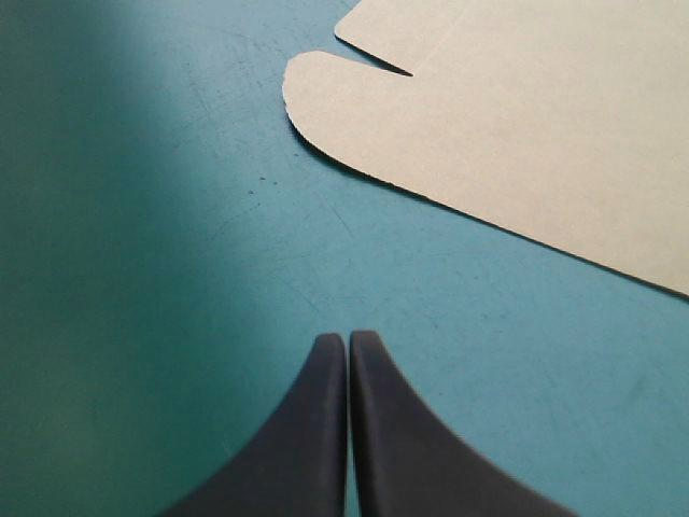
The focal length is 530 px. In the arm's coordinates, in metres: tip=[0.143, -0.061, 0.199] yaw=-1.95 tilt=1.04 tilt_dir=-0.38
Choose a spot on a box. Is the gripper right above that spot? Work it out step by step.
Box: pixel (517, 120)
Spot straight below the gripper: (350, 506)
Error right in the image ~ 0.116 m
Error up in the image ~ 0.220 m
Image right, in the arm's axes = (cos(yaw), sin(yaw)) = (cos(-1.95), sin(-1.95)) = (-0.370, -0.929)
Image up, in the arm's axes = (-sin(yaw), cos(yaw)) = (0.929, -0.370)
Move = error right * image right + error up * image up = 0.116 * (-0.370, -0.929) + 0.220 * (0.929, -0.370) = (0.161, -0.189) m
New position = tip + move = (0.143, -0.061) + (0.161, -0.189) = (0.304, -0.250) m
Length of the move = sqrt(0.161**2 + (-0.189)**2) = 0.248 m
Lined up (within 0.02 m)? 0.248 >= 0.02, so no
